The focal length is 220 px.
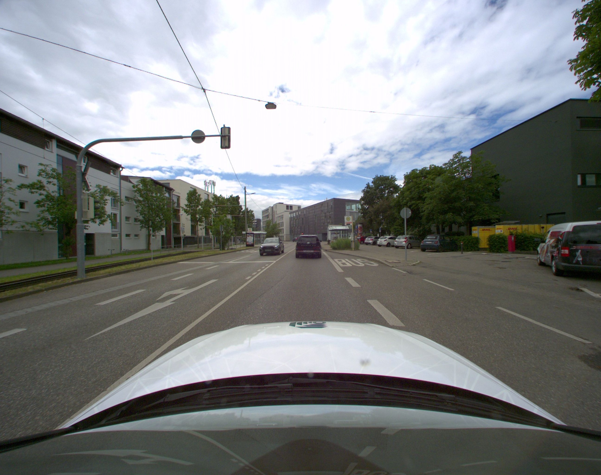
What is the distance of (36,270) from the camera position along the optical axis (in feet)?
45.4

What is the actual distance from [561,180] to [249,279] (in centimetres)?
2568

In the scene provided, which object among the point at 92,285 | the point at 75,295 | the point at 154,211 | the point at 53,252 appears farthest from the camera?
the point at 154,211

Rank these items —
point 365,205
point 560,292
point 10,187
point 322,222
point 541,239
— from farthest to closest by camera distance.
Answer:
point 322,222, point 365,205, point 10,187, point 541,239, point 560,292

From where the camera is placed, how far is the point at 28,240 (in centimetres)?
1772

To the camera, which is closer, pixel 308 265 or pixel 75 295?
pixel 75 295

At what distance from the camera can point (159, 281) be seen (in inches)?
328

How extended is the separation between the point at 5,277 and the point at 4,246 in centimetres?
786

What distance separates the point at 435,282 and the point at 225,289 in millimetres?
6459

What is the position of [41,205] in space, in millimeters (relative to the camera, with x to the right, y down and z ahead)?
(-20129, -2306, 17180)

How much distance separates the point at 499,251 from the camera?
55.7 ft

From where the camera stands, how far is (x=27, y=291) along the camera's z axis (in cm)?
657

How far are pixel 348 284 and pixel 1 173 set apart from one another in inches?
1006

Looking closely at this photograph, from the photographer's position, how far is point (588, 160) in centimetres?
1756

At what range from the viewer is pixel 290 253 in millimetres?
21475

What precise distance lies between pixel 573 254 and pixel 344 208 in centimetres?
6408

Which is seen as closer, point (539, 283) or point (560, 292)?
point (560, 292)

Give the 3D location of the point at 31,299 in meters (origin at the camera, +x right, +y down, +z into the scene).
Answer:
(-7.37, 1.69, 6.07)

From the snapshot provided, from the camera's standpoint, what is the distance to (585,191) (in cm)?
1755

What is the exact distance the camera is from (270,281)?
25.5 feet

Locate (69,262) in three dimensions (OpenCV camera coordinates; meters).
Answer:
(-18.83, 2.07, 17.98)

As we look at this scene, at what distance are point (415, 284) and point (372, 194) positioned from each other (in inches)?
1448

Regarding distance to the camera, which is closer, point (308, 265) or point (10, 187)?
point (308, 265)
